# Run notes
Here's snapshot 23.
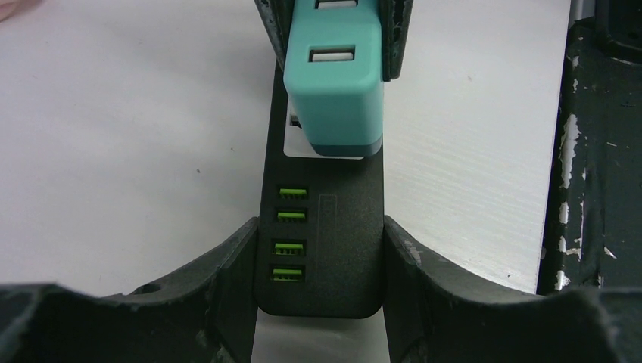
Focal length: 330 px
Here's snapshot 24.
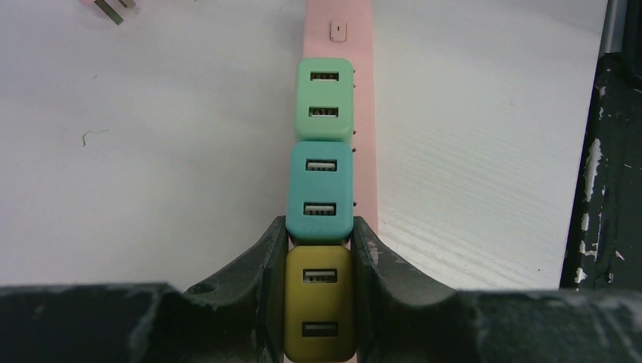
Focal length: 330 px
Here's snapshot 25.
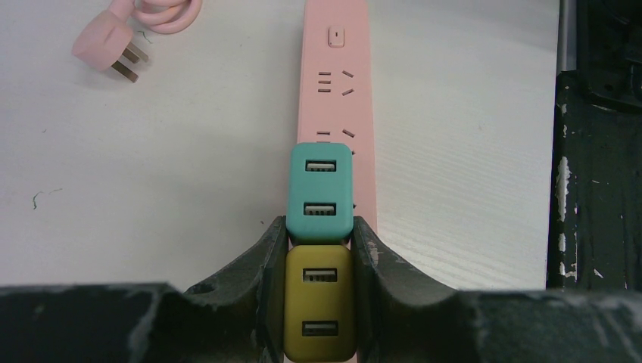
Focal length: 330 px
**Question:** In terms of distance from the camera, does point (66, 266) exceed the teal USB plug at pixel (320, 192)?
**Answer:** Yes.

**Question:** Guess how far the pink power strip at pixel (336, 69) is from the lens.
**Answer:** ~20.3 cm.

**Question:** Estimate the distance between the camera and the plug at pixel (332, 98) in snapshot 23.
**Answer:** ~8.8 cm.

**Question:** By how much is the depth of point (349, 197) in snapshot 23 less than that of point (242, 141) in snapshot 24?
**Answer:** 8.6 cm.

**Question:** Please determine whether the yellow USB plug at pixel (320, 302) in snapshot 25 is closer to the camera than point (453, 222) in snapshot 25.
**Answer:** Yes.

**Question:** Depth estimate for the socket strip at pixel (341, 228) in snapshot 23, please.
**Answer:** ~12.4 cm.

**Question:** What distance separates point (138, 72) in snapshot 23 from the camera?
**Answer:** ~19.3 cm.

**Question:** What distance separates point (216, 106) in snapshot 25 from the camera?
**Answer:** ~22.4 cm.

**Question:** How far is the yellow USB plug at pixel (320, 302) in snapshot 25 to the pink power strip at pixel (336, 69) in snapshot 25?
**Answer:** ~14.4 cm.

